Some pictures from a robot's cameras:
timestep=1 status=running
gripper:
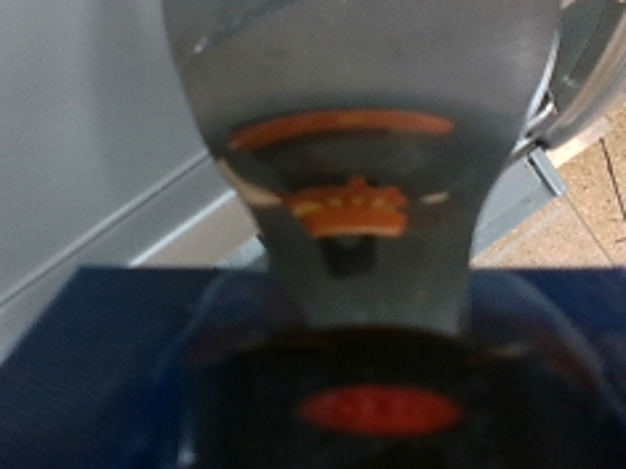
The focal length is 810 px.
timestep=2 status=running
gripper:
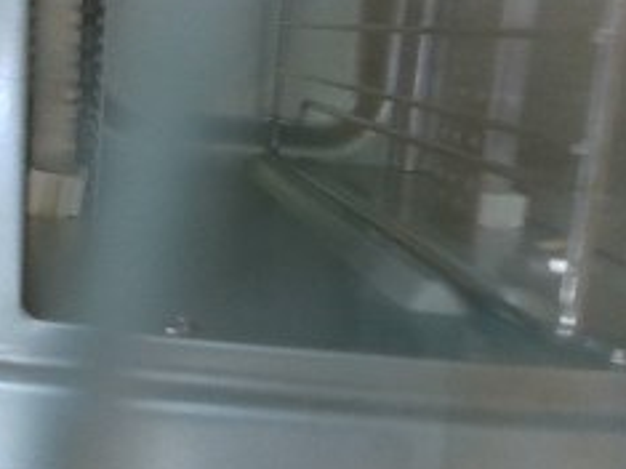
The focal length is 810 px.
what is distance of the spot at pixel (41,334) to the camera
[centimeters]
13.3
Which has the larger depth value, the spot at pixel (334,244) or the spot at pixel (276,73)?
spot at pixel (276,73)
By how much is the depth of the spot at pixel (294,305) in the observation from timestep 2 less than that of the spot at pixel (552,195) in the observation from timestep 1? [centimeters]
18.4
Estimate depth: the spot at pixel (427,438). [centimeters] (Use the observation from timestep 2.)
13.4
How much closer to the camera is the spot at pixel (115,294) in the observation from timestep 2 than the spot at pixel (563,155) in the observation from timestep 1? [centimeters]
19.4
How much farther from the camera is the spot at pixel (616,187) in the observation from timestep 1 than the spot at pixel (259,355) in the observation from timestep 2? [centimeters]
27.8
